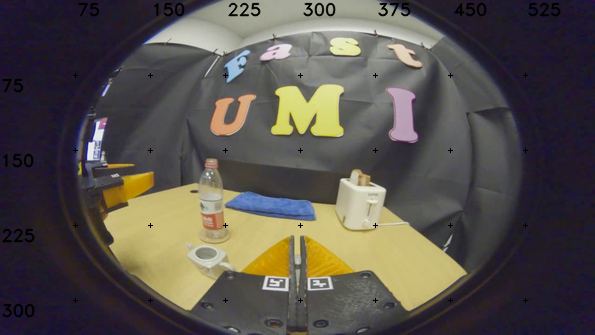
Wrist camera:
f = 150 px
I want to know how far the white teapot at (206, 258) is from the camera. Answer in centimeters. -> 20.9
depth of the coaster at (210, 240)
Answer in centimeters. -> 33.3
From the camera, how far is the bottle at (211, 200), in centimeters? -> 32.0
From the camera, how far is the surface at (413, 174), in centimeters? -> 53.0
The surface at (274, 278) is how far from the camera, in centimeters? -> 6.8
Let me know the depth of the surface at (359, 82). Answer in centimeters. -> 52.8
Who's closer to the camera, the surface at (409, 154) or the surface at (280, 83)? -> surface at (409, 154)
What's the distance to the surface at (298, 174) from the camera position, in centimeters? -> 71.4
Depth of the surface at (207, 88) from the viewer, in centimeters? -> 78.3
